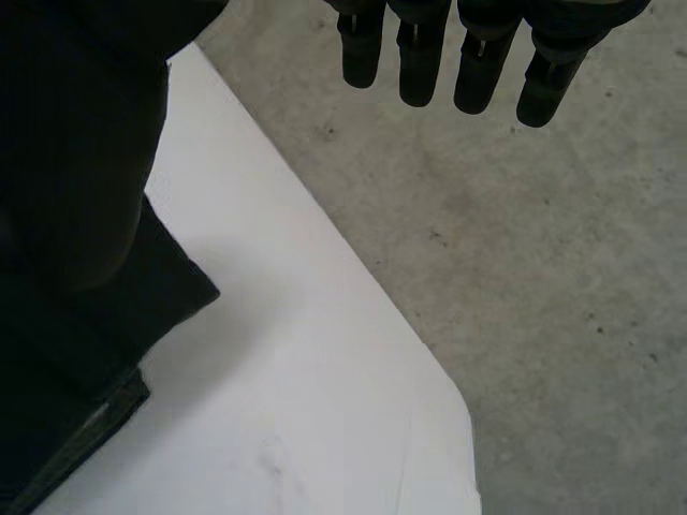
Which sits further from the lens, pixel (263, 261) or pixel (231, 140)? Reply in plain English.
pixel (231, 140)
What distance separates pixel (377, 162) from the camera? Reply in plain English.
57.7cm or so.
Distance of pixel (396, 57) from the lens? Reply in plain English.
About 53.5cm.
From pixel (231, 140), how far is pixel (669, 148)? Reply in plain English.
It comes to 51.0cm.
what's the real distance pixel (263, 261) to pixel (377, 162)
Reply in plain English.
Roughly 26.3cm.
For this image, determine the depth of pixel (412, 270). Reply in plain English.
Around 60.3cm.
